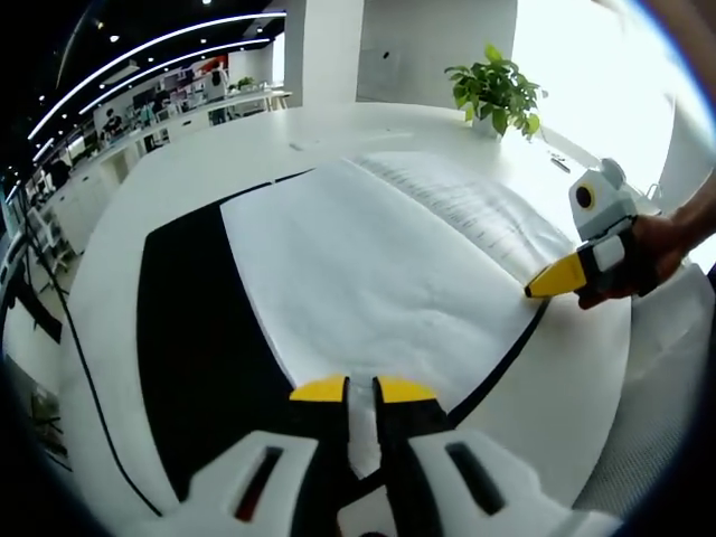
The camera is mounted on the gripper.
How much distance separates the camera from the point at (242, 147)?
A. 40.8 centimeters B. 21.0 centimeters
A
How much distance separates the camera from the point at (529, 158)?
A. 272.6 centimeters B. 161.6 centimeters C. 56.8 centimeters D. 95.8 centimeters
C
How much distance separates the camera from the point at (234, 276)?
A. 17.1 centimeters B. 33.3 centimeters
A
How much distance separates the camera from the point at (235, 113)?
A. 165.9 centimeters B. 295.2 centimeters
B
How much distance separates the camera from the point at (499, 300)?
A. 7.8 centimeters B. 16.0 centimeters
B
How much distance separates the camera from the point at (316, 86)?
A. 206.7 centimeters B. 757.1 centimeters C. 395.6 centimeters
A
